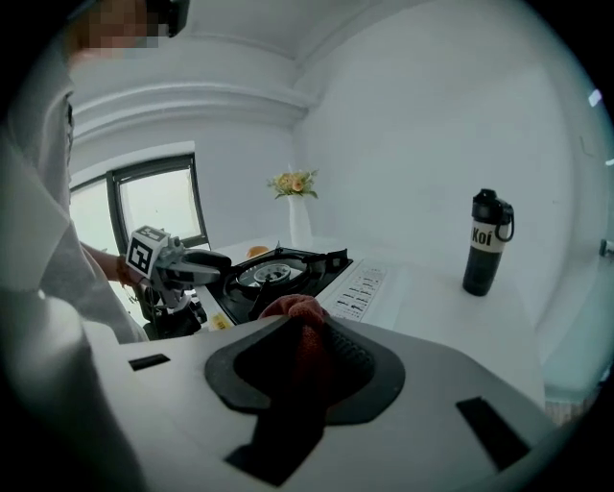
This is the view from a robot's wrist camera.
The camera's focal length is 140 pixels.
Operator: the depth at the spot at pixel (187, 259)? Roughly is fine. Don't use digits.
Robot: Twenty-five centimetres.
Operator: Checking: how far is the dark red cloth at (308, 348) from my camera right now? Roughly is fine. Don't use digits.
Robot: Eight centimetres.
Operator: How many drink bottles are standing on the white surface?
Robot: There is one drink bottle.
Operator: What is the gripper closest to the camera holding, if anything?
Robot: It is holding a dark red cloth.
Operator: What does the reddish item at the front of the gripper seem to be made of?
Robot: It seems to be made of soft fabric.
